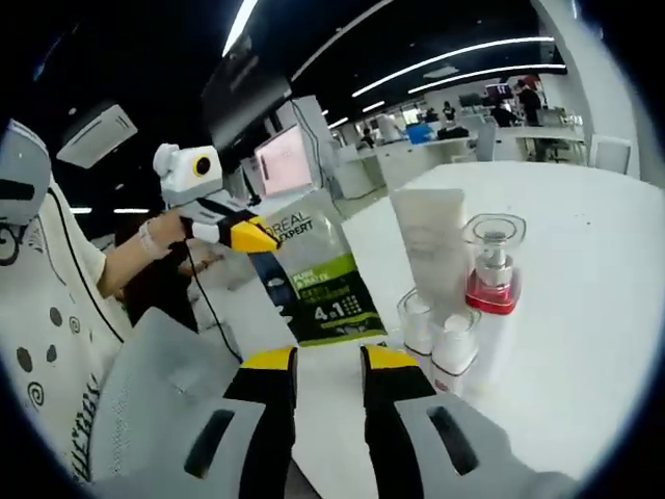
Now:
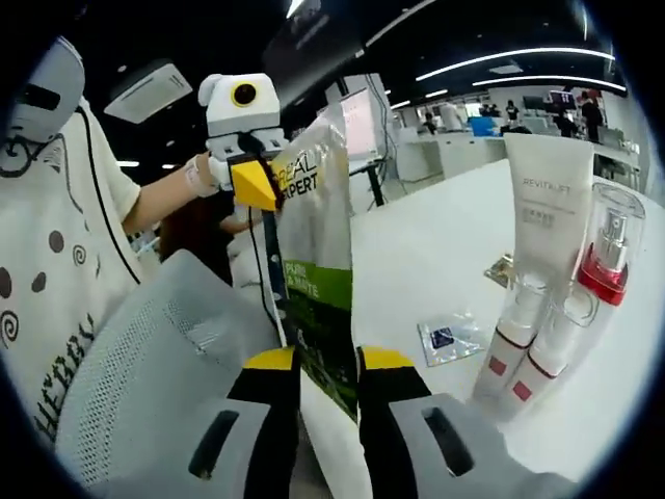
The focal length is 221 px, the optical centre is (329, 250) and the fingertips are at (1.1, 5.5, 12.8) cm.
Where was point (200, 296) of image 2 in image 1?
[173, 346]
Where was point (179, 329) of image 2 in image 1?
[161, 376]
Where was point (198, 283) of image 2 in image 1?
[170, 334]
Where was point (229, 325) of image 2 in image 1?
[201, 368]
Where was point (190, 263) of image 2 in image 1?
[160, 318]
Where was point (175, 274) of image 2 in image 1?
[150, 330]
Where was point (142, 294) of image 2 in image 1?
[129, 351]
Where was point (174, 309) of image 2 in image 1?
[155, 360]
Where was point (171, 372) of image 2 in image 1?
[165, 413]
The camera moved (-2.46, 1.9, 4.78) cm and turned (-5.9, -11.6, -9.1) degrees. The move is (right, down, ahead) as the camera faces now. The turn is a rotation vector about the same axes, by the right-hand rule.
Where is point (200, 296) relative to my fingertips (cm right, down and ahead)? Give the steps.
Match in image 1: (173, 346)
Lens distortion: too large to triangulate
Depth by eye: about 23.3 cm
Right of the camera: about -15.9 cm
Down from the camera: about 5.7 cm
From the fingertips = (right, down, depth) - fingertips = (-15.9, 5.7, 23.3) - (1.1, 5.5, 12.8) = (-17.0, 0.2, 10.5) cm
Is that point where the fingertips would close? no
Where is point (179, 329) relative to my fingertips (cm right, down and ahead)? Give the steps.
Match in image 1: (161, 376)
Lens distortion: too large to triangulate
Depth by eye: about 17.9 cm
Right of the camera: about -15.6 cm
Down from the camera: about 8.2 cm
From the fingertips = (right, down, depth) - fingertips = (-15.6, 8.2, 17.9) - (1.1, 5.5, 12.8) = (-16.7, 2.7, 5.1) cm
Is that point where the fingertips would close? no
